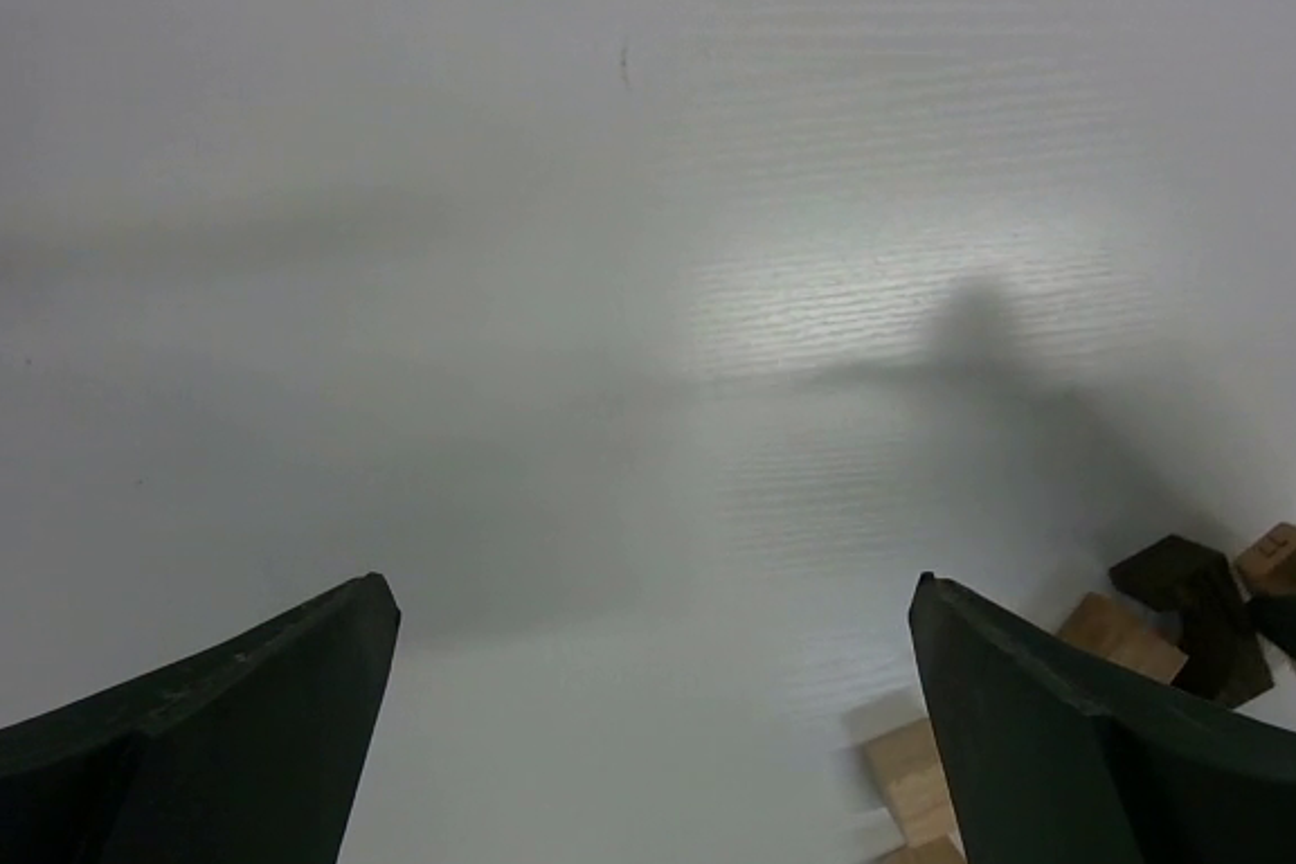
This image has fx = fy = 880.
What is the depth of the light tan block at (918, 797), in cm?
30.6
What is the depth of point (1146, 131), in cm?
30.6
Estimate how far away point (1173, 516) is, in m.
0.34
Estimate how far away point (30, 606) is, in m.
0.30
